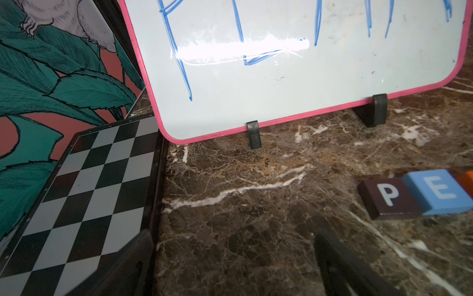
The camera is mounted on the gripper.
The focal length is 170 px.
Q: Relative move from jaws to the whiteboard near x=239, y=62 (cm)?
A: Shift 0.8 centimeters to the right, 8.1 centimeters up and 13.7 centimeters forward.
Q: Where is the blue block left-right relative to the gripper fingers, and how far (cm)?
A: Maybe 16.3 centimeters to the right.
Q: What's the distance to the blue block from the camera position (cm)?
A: 13.8 centimeters from the camera.
